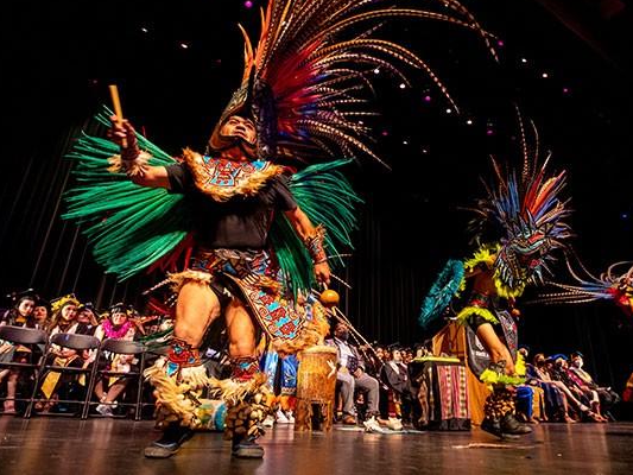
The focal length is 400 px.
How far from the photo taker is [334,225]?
105 inches

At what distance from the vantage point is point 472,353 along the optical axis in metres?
4.70

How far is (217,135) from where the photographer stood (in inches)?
92.0

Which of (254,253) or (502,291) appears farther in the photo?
(502,291)

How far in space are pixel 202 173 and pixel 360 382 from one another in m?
5.86

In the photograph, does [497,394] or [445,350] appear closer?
[497,394]

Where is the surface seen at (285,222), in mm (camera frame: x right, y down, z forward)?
(-184, -92, 2485)

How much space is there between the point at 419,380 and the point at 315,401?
174 cm

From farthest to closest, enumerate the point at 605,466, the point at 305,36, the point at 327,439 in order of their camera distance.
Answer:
the point at 327,439, the point at 305,36, the point at 605,466

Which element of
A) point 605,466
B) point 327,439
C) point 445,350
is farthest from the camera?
point 445,350

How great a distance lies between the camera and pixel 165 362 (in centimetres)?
188

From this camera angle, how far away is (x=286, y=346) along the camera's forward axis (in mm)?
1951

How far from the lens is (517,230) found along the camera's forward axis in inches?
144

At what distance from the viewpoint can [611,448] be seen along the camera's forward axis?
2728 millimetres

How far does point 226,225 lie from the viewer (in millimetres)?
2081

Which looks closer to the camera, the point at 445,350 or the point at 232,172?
the point at 232,172

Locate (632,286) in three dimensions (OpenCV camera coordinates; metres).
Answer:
(3.28, 0.51, 3.98)

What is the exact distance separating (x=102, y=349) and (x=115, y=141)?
4287 mm

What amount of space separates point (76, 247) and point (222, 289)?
7813 mm

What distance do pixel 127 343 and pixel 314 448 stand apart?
3.38 m

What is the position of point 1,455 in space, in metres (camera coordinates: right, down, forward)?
(-1.30, 0.90, 1.79)

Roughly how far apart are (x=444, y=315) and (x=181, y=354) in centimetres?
365

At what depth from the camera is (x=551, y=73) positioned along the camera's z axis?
6889mm
